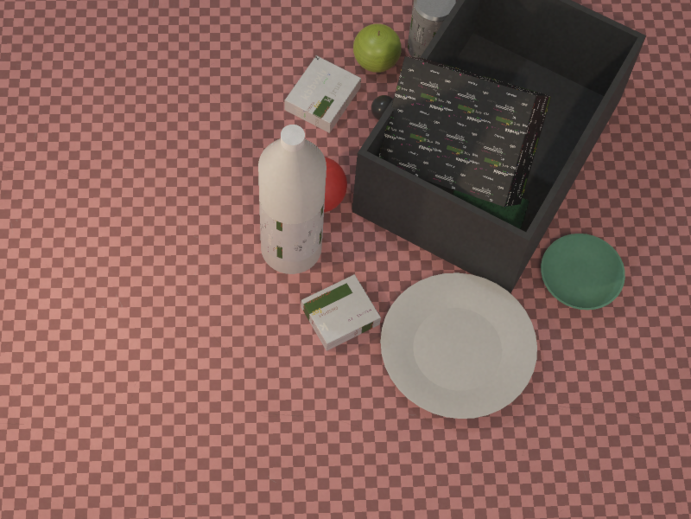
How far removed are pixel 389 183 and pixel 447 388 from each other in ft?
0.96

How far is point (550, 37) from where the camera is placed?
6.858 feet

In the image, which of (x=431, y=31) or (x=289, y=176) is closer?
(x=289, y=176)

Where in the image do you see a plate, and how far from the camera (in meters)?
(459, 345), 1.948 meters

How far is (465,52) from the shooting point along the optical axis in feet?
7.10

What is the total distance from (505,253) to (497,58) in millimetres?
402

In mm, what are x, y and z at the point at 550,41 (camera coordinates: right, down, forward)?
(309, -327, 2099)

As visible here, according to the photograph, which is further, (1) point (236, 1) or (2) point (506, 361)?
(1) point (236, 1)

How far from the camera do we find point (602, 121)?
6.600ft

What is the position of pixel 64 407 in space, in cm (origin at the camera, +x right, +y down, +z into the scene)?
(-38.1, 20.1, 188.9)

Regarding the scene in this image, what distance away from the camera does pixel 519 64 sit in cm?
215.9

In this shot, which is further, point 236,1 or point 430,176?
point 236,1

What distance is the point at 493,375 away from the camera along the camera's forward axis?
193.0 cm

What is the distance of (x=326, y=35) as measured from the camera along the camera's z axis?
2.17 m

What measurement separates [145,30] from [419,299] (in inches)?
24.22

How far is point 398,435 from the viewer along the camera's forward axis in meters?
1.89

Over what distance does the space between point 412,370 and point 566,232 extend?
321 mm

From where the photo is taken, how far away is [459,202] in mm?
1858
